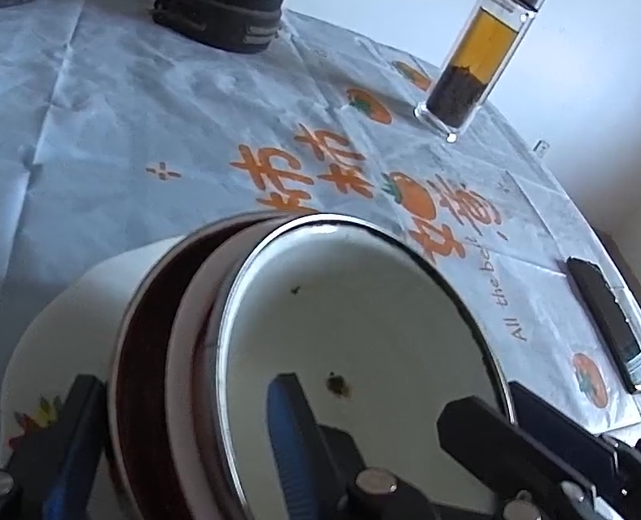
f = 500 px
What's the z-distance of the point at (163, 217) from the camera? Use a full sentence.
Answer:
Relative to the camera, the point at (163, 217) sits at a depth of 0.8 feet.
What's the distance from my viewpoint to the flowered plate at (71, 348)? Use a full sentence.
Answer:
From the viewpoint of this photo, the flowered plate at (71, 348) is 0.5 feet away.
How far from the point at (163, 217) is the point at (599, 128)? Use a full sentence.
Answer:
The point at (163, 217) lies at a distance from the point at (599, 128) of about 9.4 feet.
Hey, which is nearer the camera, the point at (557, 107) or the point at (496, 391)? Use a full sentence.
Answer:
Of the point at (557, 107) and the point at (496, 391), nearest the camera position is the point at (496, 391).
